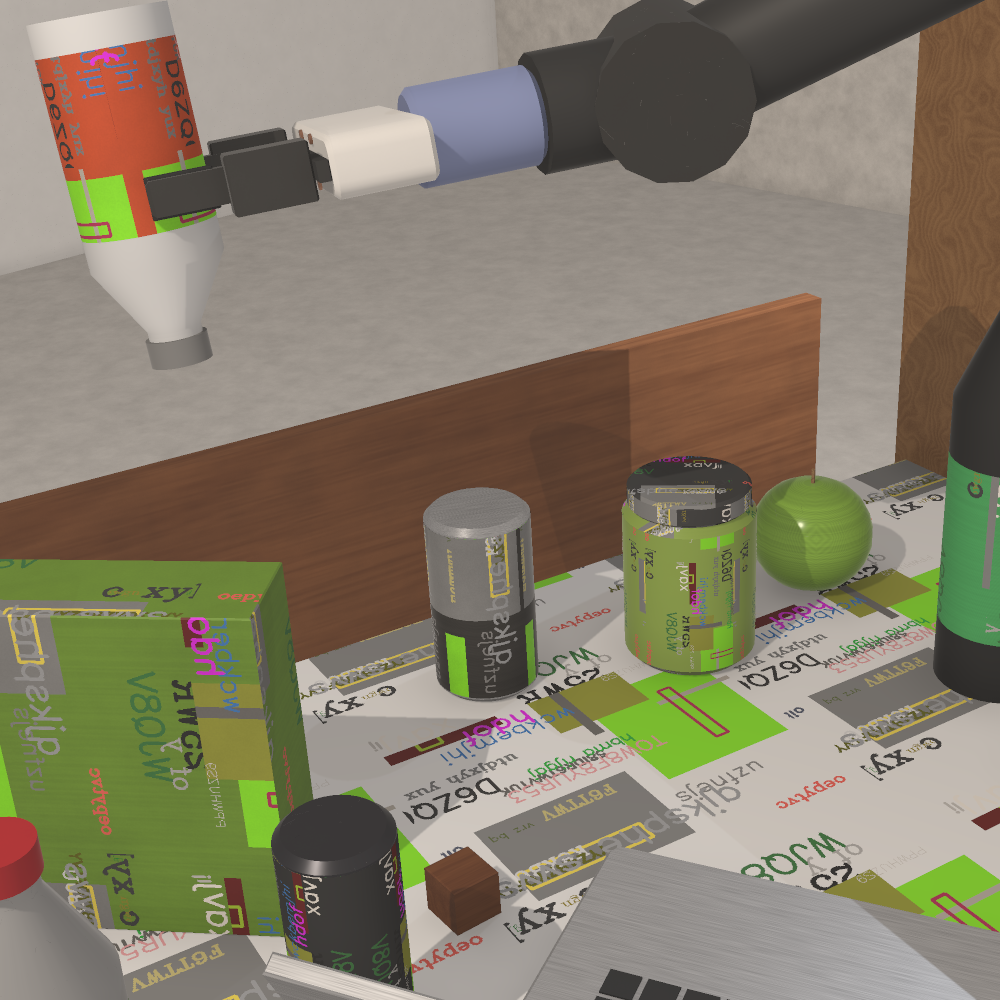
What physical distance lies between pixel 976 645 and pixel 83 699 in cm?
52.3

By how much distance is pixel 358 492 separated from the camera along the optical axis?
1.164 metres

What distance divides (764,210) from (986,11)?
3.276 metres

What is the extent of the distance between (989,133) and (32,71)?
3441 millimetres

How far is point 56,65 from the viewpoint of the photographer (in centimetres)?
67.9

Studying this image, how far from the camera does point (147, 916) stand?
79.1cm

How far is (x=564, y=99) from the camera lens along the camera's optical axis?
0.733m

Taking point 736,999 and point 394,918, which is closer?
point 394,918

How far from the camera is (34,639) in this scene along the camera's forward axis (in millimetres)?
725

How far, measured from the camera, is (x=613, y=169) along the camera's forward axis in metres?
4.815

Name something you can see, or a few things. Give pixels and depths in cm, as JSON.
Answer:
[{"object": "bottle", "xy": [108, 159], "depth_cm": 68.9}, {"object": "jar", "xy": [689, 564], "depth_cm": 94.7}]

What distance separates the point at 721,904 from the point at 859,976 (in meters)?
0.079

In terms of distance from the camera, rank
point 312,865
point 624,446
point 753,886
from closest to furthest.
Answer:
point 312,865, point 753,886, point 624,446

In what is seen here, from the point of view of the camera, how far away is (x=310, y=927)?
640 millimetres

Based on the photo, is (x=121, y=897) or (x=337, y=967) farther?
(x=121, y=897)

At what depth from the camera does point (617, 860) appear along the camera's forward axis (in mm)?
807

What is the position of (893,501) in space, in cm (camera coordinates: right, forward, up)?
(30.5, 119.7, -0.1)

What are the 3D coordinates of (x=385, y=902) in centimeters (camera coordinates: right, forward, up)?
(-4.8, 64.4, -16.8)
